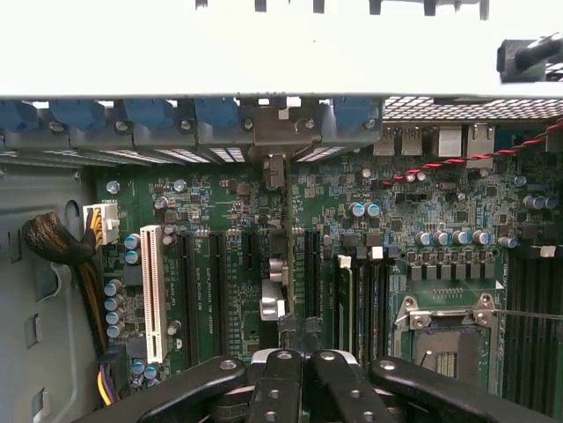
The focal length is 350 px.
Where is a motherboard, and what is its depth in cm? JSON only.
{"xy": [380, 269], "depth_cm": 23.1}
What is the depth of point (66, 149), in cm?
12.0
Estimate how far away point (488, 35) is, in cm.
7.6
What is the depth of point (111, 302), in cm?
21.8
